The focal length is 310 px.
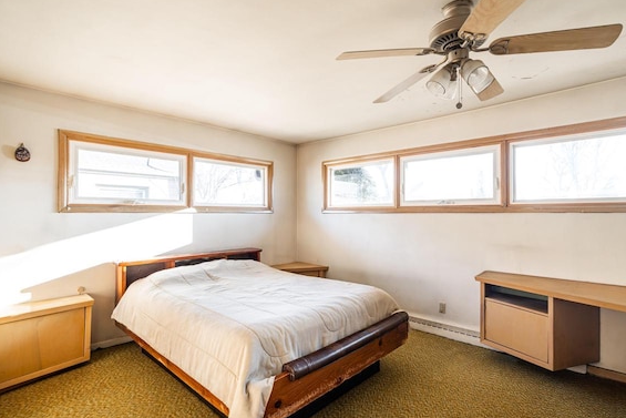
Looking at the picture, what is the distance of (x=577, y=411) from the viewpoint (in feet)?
6.44

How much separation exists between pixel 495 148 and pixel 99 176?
3977 mm

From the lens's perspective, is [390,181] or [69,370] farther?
[390,181]

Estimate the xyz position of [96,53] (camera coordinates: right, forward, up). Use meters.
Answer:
(-1.48, 2.19, 1.07)

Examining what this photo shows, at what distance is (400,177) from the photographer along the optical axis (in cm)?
371

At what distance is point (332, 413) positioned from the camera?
2.03 metres

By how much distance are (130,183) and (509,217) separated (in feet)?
12.7

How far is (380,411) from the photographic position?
6.63 feet

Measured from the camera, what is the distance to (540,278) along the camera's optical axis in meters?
2.62

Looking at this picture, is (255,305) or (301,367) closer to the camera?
(301,367)

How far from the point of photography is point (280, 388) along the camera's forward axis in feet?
5.41

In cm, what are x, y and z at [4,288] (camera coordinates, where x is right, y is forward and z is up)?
(-253, 262, -66)

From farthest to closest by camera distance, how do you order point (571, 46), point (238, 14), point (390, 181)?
point (390, 181)
point (238, 14)
point (571, 46)

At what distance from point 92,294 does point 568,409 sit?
4021mm

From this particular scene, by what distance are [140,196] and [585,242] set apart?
426 centimetres

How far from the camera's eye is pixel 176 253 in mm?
3546

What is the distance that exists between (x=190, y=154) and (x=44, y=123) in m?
1.28

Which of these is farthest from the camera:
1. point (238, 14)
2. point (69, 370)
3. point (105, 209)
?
point (105, 209)

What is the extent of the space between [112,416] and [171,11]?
2496 mm

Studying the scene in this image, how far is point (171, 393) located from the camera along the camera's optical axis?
230 cm

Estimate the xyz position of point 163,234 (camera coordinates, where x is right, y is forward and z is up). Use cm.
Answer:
(-164, 345, -28)

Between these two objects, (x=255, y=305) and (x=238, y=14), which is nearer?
(x=238, y=14)

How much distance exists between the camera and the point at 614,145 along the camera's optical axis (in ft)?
7.92
